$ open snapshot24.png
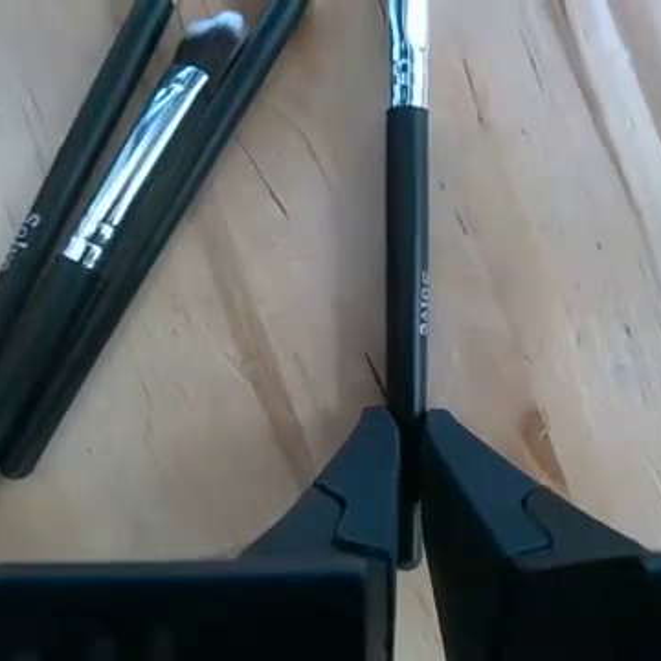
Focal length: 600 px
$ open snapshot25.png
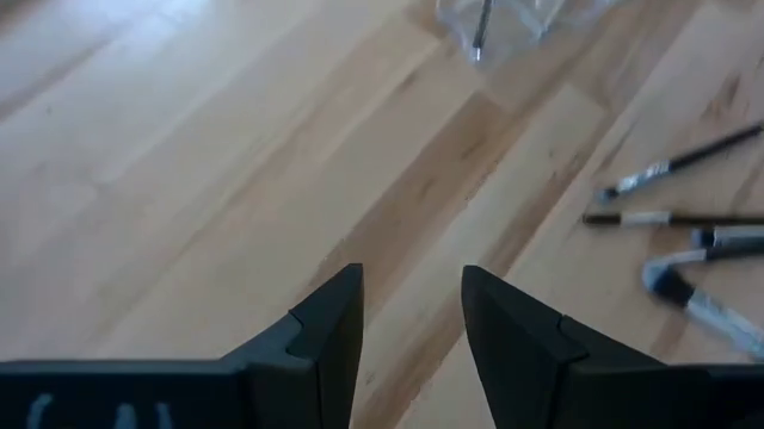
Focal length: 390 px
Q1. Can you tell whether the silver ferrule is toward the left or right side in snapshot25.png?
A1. right

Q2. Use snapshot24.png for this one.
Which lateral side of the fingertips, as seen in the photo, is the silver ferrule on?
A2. left

